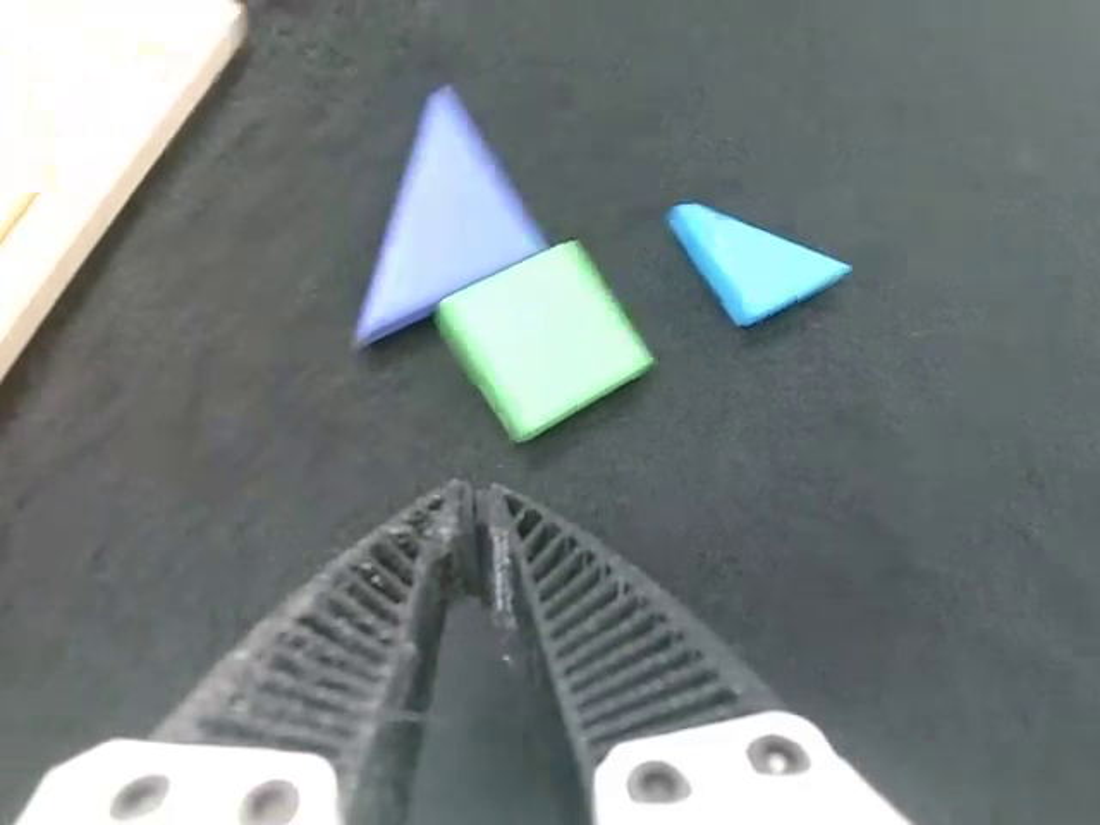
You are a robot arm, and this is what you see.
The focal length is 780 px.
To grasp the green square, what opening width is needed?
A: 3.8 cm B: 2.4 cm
A
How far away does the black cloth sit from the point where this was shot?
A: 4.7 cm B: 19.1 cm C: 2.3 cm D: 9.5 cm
B
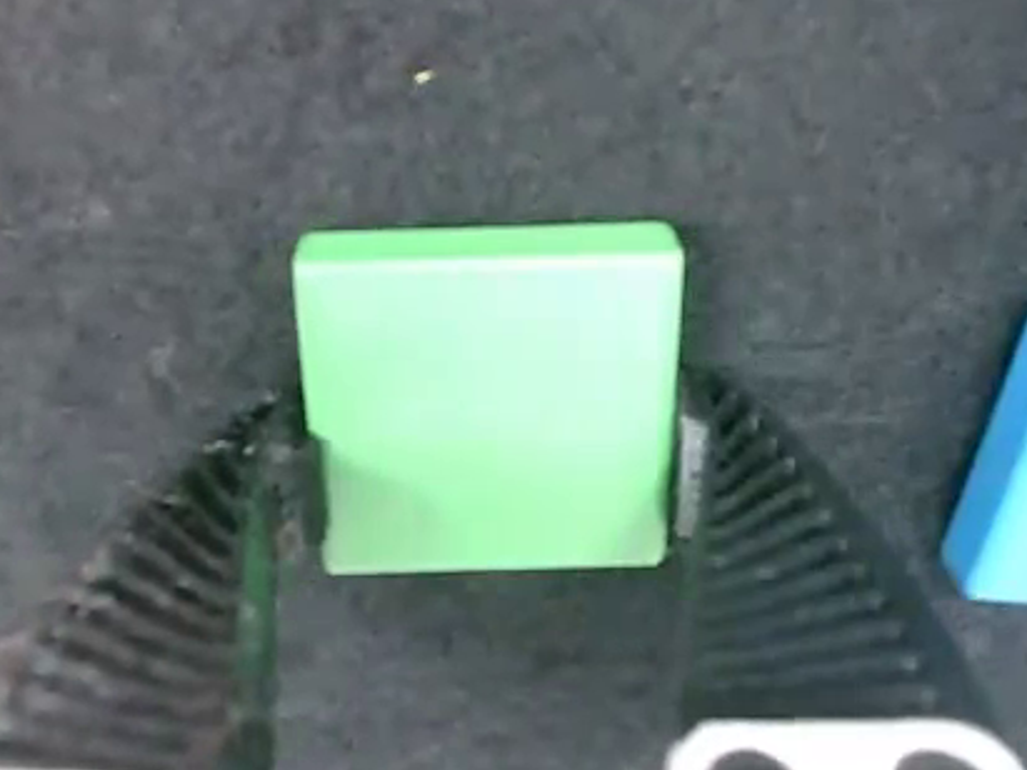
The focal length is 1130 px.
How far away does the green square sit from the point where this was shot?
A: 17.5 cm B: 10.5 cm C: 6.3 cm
B
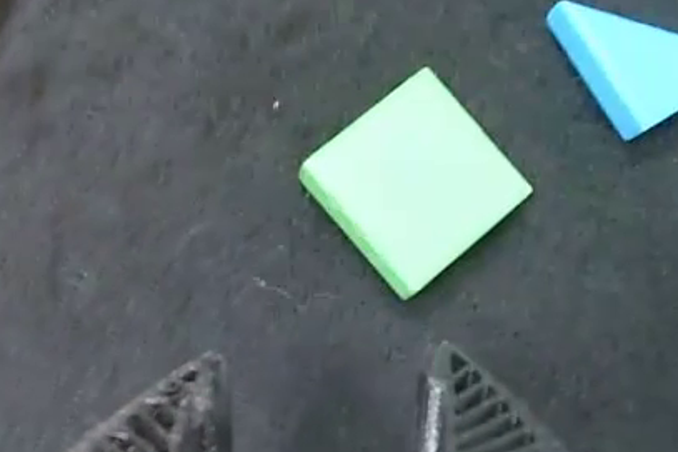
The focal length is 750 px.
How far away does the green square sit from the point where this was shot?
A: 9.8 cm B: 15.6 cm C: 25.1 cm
B
